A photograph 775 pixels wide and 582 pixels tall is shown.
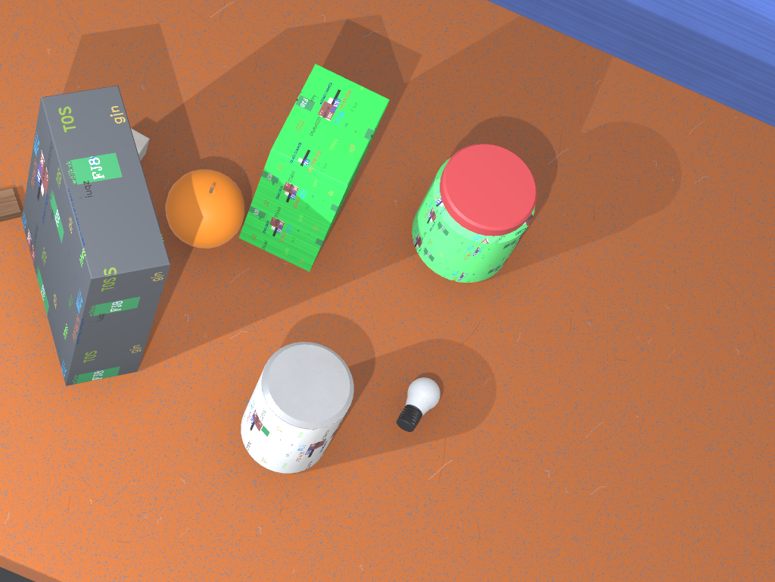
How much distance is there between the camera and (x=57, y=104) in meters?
1.631

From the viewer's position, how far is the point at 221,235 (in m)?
1.804

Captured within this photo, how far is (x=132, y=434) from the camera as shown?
1757 mm

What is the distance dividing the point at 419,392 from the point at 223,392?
0.164 meters

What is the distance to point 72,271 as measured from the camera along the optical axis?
164.2cm

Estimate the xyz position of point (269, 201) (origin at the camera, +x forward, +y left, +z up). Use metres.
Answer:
(1.781, 0.098, 0.074)

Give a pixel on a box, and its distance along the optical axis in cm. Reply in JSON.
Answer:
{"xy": [312, 167], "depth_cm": 171.2}

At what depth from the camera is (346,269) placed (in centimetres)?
186.4

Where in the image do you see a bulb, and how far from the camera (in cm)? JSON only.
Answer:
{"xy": [418, 402], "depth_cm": 180.0}

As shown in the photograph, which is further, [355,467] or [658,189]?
[658,189]

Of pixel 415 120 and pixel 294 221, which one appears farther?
pixel 415 120

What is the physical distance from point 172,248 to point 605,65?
462 millimetres

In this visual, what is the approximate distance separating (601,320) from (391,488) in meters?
0.256

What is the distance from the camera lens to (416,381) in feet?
5.935

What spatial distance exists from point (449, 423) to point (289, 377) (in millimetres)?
194

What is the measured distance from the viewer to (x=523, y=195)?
1.813 meters

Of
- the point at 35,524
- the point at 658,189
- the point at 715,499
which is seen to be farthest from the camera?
the point at 658,189

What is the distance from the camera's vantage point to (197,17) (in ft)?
6.357

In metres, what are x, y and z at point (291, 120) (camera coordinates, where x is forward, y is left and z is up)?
(1.726, 0.077, 0.136)
